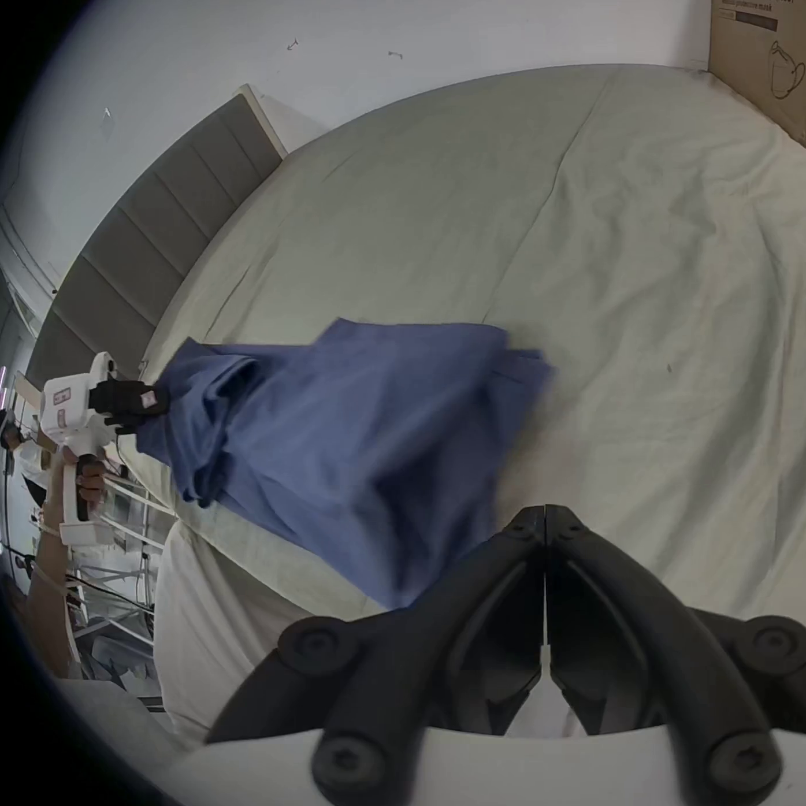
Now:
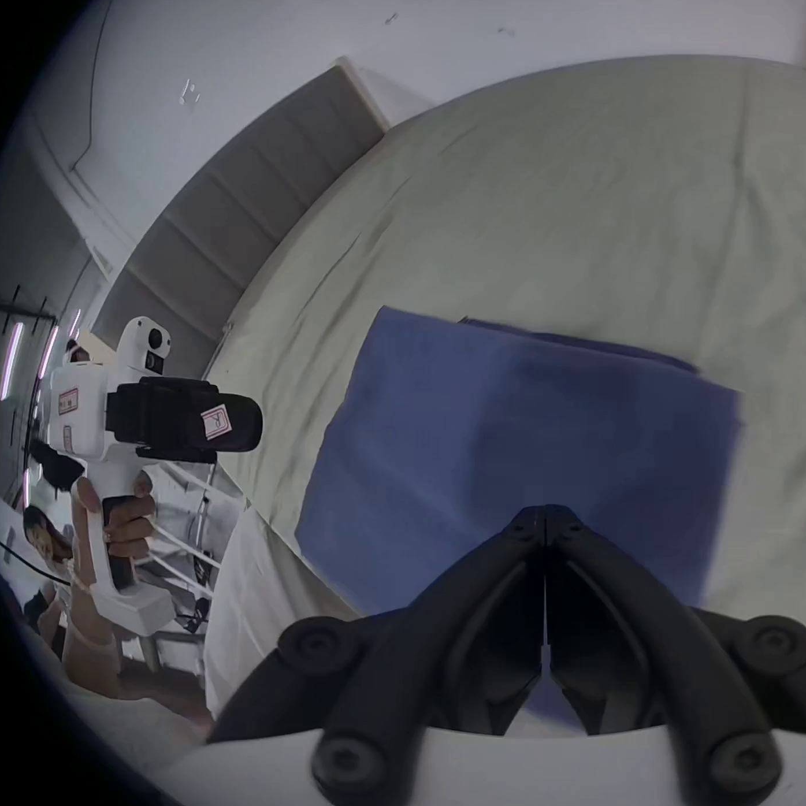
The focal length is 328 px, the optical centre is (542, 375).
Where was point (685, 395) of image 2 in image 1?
[453, 350]
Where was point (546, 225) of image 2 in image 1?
[389, 239]
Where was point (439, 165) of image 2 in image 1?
[320, 193]
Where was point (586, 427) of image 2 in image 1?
[382, 382]
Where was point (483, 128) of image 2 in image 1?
[361, 154]
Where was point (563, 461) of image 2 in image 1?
[368, 409]
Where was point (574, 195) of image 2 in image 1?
[415, 210]
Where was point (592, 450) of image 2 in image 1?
[386, 398]
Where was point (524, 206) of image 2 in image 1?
[376, 225]
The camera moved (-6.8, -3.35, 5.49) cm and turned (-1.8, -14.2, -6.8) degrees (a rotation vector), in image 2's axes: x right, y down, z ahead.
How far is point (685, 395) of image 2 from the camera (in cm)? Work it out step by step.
In image 1: (453, 350)
Lens distortion: too large to triangulate
Depth by eye ≈ 14.1 cm
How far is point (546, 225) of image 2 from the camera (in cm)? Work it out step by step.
In image 1: (389, 239)
Lens distortion: too large to triangulate
Depth by eye ≈ 27.2 cm
